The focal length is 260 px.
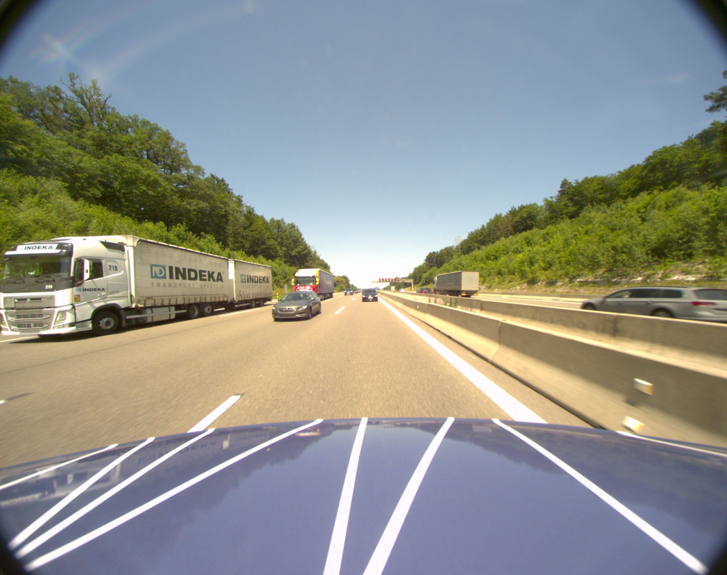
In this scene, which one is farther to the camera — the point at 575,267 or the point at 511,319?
the point at 575,267

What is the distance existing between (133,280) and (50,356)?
14.8 feet

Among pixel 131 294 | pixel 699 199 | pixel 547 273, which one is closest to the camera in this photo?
pixel 131 294

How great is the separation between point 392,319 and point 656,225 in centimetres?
4138

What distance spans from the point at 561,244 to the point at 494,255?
30075 millimetres

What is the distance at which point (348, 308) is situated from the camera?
2033 centimetres

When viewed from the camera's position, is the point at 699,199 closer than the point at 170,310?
No

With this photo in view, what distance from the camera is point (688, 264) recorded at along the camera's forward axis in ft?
87.1

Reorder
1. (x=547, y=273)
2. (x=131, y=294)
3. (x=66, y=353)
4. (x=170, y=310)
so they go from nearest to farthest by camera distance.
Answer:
1. (x=66, y=353)
2. (x=131, y=294)
3. (x=170, y=310)
4. (x=547, y=273)

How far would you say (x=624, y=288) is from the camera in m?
29.8

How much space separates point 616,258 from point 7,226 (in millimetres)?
59083

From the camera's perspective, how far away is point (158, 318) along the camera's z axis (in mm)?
12229

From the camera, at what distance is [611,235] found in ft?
127

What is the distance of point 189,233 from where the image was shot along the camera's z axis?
4446 cm

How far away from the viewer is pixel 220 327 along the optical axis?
11968mm

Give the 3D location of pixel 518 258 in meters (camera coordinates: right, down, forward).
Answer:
(34.85, -7.28, 57.88)

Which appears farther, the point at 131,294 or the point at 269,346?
the point at 131,294

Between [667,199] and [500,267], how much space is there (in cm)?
3258

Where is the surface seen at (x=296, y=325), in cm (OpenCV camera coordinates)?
(-316, 161, 1182)

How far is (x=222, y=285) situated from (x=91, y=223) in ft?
76.2

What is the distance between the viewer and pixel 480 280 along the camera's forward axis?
35.6m

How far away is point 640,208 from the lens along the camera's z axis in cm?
3692

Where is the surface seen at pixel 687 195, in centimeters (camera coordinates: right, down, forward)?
(4178, -1225, 3307)
